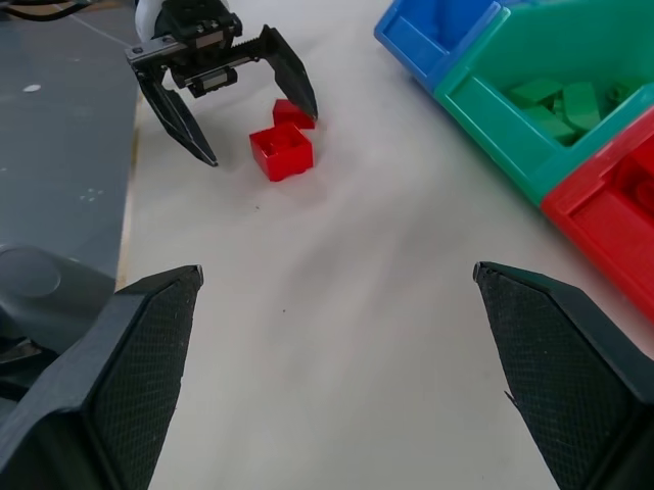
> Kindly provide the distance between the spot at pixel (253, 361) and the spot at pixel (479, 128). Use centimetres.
It's about 18.8 cm.
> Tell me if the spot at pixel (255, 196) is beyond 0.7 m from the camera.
No.
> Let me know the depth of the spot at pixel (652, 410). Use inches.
Roughly 2.1 in.
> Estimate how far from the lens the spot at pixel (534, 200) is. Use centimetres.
It's roughly 21.1 cm from the lens.
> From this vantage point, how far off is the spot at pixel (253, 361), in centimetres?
That's 19.1 cm.
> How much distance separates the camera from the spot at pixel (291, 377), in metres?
About 0.185 m.
